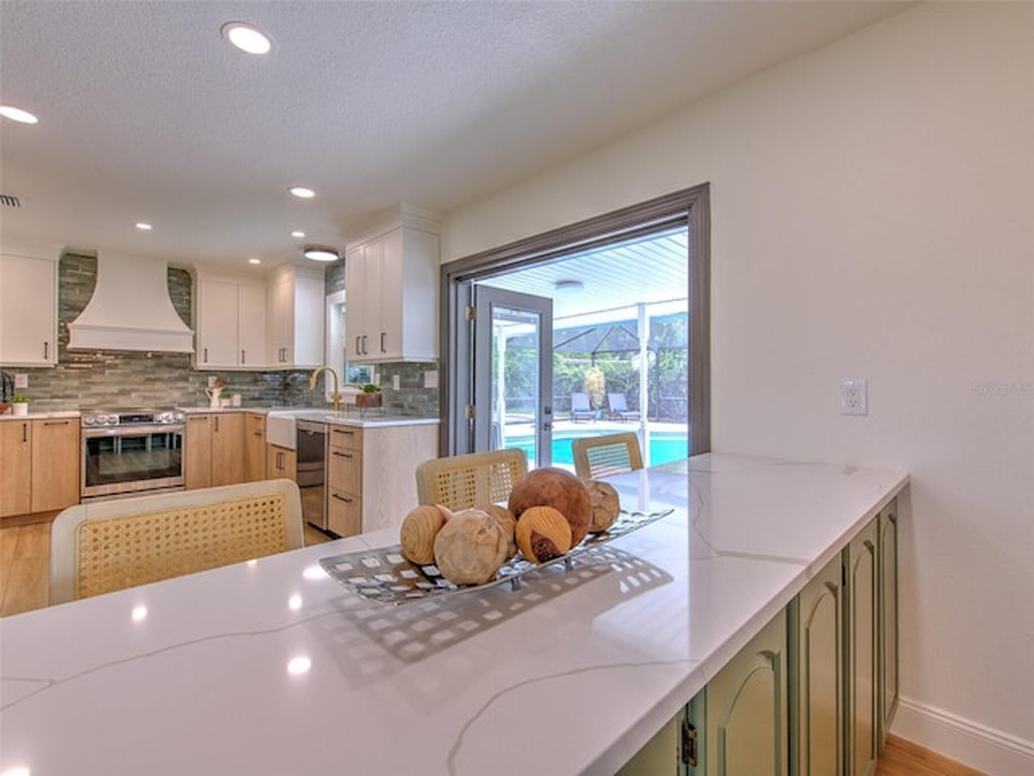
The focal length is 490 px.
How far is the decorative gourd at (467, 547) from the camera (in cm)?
66.3
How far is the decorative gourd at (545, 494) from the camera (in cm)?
80.1
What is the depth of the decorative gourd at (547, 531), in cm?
74.2
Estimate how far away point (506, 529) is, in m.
0.763
